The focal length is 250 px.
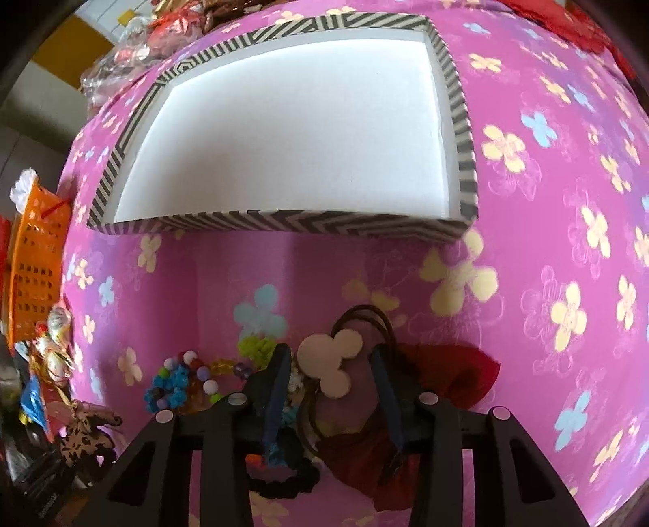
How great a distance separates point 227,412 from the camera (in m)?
0.067

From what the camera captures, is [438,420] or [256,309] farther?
[256,309]

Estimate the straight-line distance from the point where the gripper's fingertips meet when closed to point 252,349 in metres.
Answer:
0.043

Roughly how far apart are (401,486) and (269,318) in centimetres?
12.5

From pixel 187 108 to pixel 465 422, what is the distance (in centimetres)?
34.2

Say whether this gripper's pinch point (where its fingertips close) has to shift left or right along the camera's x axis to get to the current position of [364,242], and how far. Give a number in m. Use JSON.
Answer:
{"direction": "right", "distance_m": 0.019}

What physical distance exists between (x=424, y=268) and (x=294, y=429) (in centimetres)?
11.3

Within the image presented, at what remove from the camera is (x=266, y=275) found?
147mm

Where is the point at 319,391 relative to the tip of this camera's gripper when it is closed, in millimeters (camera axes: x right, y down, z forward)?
(-5, 22, 2)

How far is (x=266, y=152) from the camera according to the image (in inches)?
6.15

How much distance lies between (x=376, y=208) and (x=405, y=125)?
0.068 meters

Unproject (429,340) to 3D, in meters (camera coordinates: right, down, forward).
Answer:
(0.054, 0.028, 0.122)

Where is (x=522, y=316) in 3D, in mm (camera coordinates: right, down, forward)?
(111, 16, 110)

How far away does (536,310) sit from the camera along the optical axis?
0.352 ft

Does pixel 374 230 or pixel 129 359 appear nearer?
pixel 374 230

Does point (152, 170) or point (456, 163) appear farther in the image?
point (152, 170)

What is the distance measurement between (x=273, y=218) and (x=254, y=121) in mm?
117

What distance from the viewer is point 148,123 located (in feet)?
0.661

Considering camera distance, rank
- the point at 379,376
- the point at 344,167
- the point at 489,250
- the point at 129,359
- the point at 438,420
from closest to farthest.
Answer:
the point at 438,420
the point at 379,376
the point at 489,250
the point at 344,167
the point at 129,359

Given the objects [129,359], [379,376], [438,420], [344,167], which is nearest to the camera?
[438,420]

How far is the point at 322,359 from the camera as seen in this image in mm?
127

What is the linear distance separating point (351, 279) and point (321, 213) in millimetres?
45

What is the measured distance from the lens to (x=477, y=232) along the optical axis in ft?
0.399

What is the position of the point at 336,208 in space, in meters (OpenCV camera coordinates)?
(0.006, -0.046, 0.140)

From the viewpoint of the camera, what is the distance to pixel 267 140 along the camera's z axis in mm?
158

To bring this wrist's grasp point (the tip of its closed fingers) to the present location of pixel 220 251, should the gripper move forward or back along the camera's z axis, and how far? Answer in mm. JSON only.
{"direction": "forward", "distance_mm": 28}

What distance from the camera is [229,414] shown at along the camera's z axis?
6.7 centimetres
